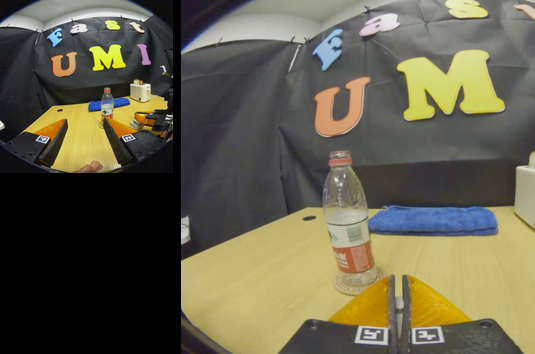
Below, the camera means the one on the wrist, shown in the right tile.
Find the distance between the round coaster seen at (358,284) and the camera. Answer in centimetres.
approx. 24.3 cm
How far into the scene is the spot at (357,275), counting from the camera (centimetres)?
approx. 23.9 cm
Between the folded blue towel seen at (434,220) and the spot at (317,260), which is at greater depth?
the folded blue towel seen at (434,220)
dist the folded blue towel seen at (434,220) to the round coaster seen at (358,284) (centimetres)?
approx. 28.7 cm
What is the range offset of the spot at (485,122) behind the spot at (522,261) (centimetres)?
approx. 27.7 cm
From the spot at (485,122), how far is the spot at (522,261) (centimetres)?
approx. 48.3 cm
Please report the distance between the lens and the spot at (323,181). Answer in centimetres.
approx. 88.4 cm
